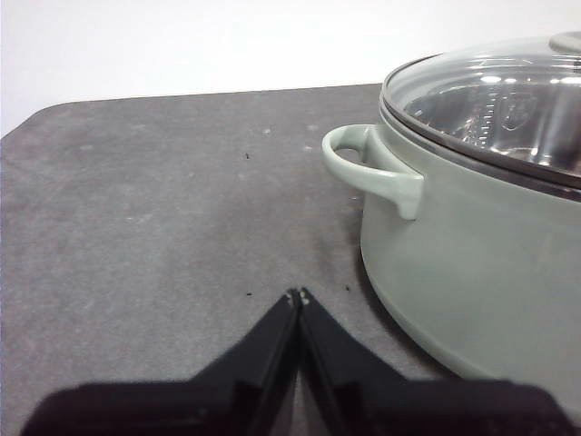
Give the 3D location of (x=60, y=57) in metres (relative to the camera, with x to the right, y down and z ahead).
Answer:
(-0.390, -0.265, 0.681)

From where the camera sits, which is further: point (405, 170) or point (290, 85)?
point (290, 85)

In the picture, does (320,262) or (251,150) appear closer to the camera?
(320,262)

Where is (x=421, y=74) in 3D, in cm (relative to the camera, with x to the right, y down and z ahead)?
(8.9, -10.2, 29.5)

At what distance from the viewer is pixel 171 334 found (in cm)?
27.4

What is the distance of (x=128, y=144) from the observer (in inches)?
21.70

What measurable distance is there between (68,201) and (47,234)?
2.44 inches

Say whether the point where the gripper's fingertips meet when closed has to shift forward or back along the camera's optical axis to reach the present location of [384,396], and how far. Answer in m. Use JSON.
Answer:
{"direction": "back", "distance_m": 0.078}

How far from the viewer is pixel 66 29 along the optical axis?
25.96 inches

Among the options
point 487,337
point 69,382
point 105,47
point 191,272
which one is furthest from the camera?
point 105,47

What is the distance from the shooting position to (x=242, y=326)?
27.7 centimetres

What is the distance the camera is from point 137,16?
66.3cm

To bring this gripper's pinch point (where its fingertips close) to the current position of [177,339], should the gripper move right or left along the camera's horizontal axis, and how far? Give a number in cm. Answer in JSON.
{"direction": "left", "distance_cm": 7.8}

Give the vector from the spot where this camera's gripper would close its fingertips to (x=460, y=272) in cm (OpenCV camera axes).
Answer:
(7.5, -0.2, 5.8)

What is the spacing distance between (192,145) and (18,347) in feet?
1.078

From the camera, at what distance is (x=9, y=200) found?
43.5 cm

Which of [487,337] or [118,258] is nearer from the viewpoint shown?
[487,337]

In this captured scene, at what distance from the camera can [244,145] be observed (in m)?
0.535

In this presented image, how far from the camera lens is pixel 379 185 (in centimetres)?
19.6

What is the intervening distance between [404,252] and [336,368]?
0.145m

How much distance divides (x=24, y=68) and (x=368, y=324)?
2.357 feet

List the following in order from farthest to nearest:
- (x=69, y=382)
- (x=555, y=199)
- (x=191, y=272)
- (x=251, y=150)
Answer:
1. (x=251, y=150)
2. (x=191, y=272)
3. (x=69, y=382)
4. (x=555, y=199)

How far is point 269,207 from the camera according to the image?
40.5 centimetres

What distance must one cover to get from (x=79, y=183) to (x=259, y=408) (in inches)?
18.09

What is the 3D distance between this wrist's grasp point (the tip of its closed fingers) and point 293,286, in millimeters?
178

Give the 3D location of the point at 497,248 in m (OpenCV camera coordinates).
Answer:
(0.083, 0.013, 0.173)

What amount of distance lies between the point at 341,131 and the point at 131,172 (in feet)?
1.061
